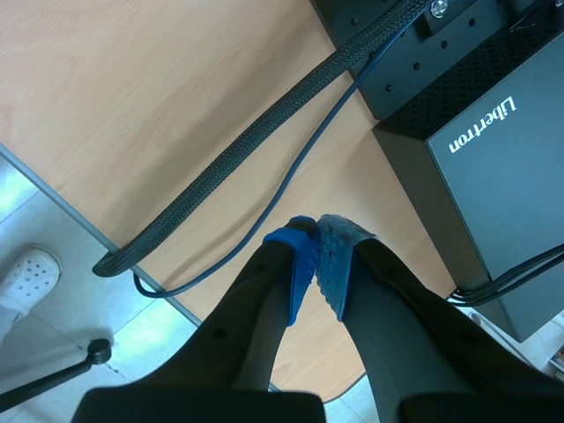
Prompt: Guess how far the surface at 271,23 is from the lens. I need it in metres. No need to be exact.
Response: 0.26

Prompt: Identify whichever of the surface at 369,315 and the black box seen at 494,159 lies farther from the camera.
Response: black box seen at 494,159

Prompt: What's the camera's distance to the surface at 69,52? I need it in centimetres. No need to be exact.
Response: 23

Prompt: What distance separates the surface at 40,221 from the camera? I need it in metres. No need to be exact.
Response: 0.91

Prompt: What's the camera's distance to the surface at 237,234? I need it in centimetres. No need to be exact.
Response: 30

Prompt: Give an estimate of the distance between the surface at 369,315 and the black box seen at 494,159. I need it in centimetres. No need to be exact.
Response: 22

